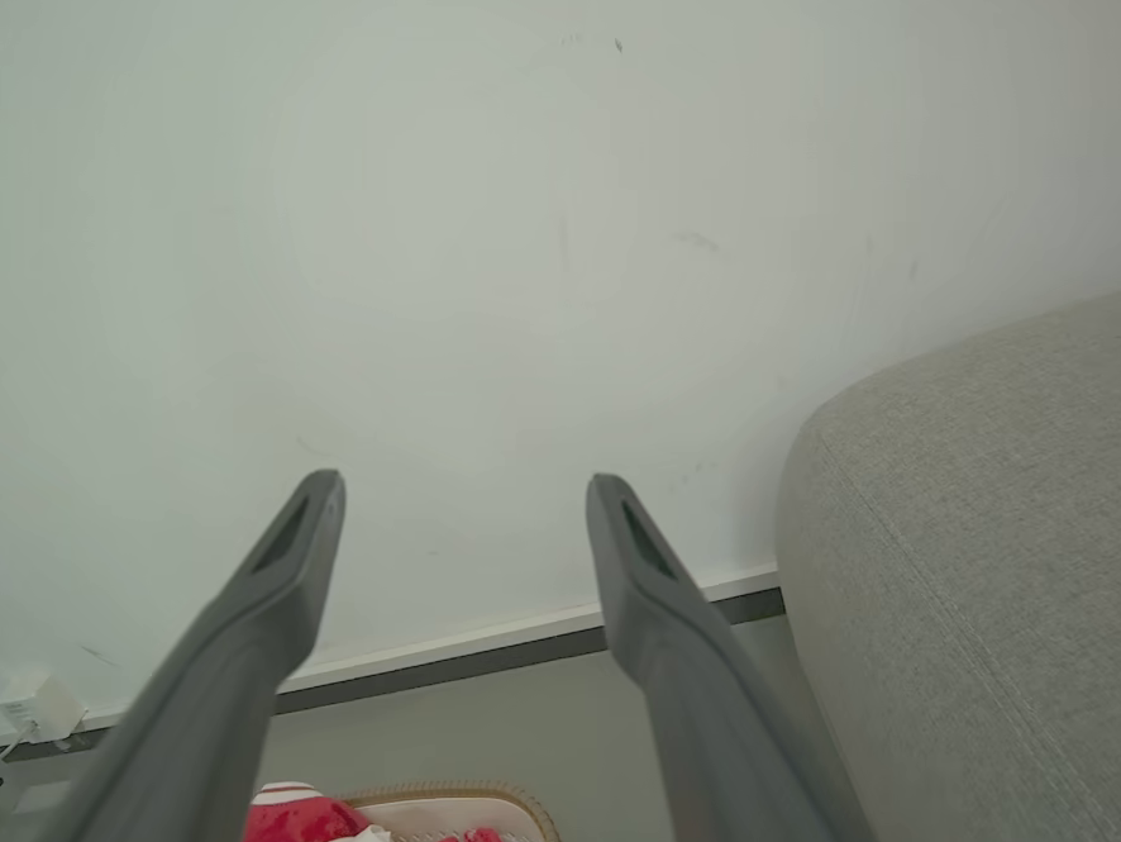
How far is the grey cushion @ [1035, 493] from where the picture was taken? Looks like 10.8 inches.
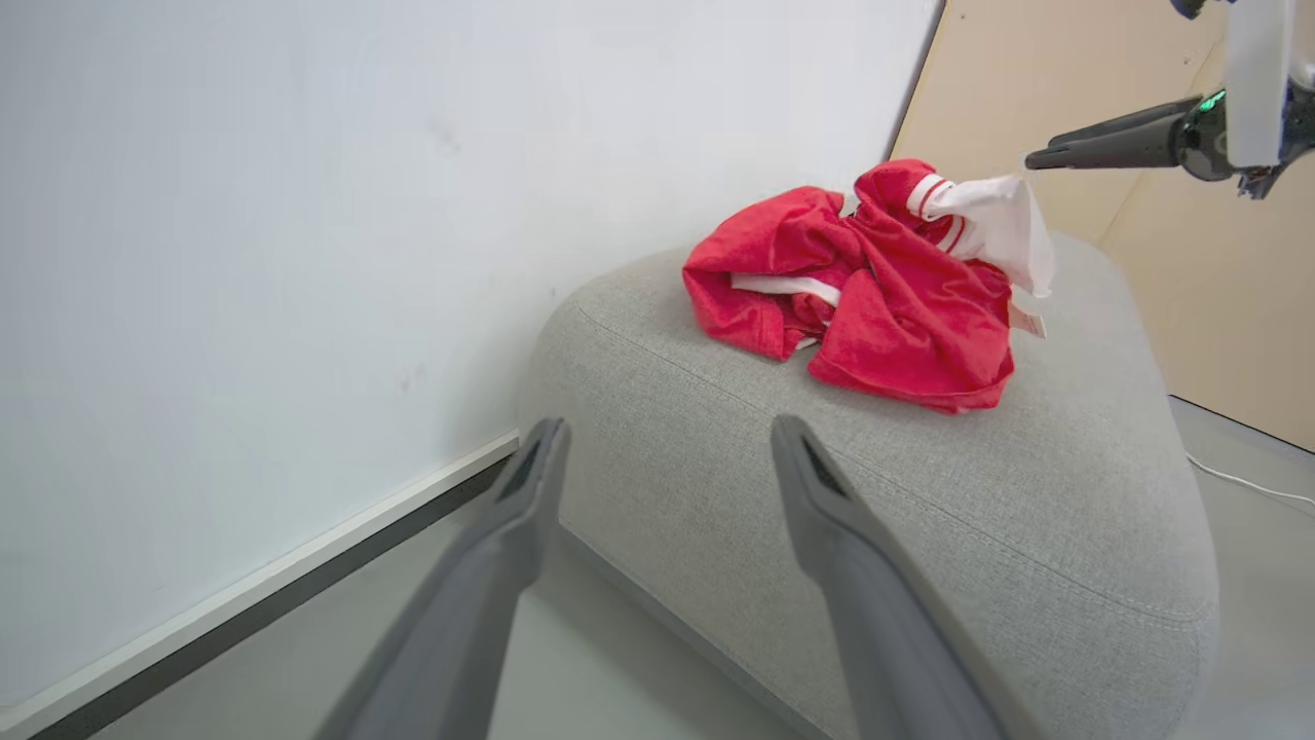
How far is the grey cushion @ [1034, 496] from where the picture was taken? Looks like 12.2 inches.
